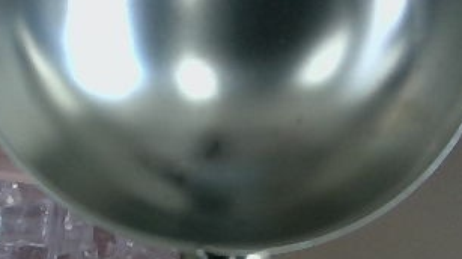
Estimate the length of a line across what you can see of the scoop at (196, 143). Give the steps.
True size ≈ 8.2 cm
Opposite edges: (2, 143), (453, 143)
Apparent size = 453 − 2 = 451 px
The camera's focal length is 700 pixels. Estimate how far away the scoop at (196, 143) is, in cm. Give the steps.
Distance = focal length × true size ÷ apparent size = 700 × 8.2 ÷ 451 = 12.7 cm
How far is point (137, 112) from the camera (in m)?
0.13
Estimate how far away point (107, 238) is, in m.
0.32
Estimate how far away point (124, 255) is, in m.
0.33
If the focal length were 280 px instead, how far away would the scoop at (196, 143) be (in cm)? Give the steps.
Distance = focal length × true size ÷ apparent size = 280 × 8.2 ÷ 451 = 5.1 cm
